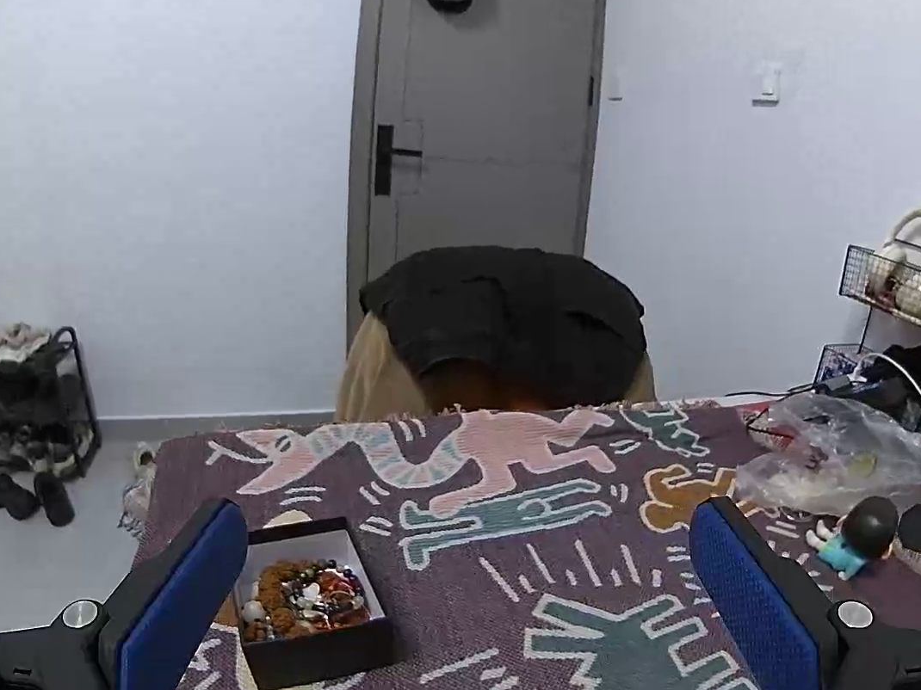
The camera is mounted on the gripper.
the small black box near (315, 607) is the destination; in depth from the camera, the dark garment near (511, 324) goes closer
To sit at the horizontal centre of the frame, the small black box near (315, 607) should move right.
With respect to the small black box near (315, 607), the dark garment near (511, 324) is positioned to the right in the frame.
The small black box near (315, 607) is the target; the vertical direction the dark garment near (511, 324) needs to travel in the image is down.
